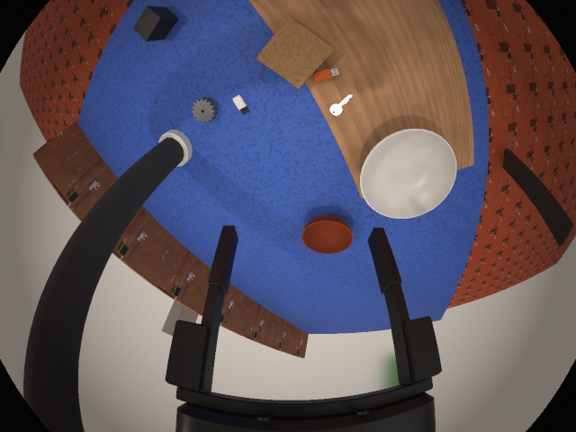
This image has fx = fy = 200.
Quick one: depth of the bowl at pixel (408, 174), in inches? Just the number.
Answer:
13.6
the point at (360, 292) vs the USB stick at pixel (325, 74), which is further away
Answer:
point at (360, 292)
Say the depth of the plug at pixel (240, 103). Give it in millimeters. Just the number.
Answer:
311
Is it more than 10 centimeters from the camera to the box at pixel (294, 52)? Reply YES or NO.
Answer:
YES.
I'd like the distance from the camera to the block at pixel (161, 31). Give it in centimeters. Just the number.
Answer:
19.1
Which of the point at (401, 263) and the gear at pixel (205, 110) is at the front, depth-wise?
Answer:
gear at pixel (205, 110)
